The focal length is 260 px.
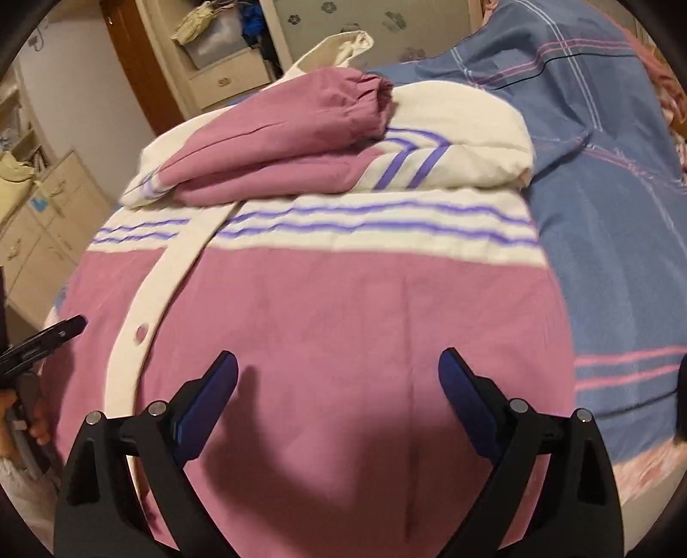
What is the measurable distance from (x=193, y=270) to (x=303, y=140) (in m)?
0.131

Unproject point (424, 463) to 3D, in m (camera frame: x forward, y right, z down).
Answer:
(0.084, 0.034, 0.074)

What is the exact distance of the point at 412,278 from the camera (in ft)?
0.437

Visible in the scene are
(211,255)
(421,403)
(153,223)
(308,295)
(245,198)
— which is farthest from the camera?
(153,223)

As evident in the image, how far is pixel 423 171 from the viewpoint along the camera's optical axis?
16.7 centimetres

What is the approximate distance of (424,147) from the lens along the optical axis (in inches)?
6.85

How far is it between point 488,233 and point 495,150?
0.070 metres

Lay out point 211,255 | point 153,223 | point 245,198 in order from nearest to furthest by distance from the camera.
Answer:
point 211,255
point 245,198
point 153,223

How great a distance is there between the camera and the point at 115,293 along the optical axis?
191mm

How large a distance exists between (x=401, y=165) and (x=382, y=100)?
10.3 cm

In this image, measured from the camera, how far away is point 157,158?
0.289m

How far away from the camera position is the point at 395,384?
0.106 metres

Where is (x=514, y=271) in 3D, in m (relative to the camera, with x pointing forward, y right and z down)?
(0.122, 0.095, -0.005)

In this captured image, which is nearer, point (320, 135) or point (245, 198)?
point (320, 135)

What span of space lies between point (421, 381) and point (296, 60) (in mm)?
1178

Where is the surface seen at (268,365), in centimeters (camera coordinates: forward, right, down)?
(12.4, -3.6, 4.2)

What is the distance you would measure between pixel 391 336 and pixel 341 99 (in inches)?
8.29

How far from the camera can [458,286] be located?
4.91 inches

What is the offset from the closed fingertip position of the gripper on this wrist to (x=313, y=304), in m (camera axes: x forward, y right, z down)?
(0.009, -0.015, -0.024)

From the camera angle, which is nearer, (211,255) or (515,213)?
(515,213)

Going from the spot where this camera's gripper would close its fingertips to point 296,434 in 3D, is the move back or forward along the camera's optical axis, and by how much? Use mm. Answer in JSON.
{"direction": "back", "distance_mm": 27}

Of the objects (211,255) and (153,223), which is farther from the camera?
(153,223)

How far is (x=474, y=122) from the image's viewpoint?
175mm

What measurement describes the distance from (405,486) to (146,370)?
167mm

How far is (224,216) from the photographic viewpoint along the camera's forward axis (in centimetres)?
21.2

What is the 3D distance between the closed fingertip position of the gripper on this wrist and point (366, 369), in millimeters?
20

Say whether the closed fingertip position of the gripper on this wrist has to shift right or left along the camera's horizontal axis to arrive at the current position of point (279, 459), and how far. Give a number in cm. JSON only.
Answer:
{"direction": "left", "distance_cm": 2.8}
